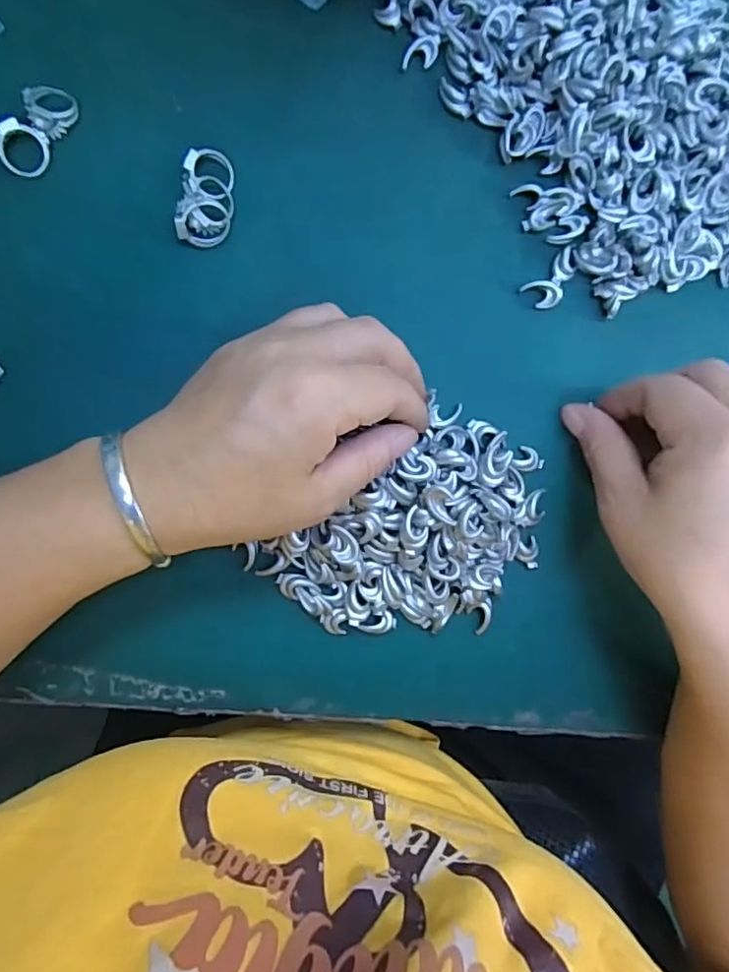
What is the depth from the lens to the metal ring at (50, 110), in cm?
25.2
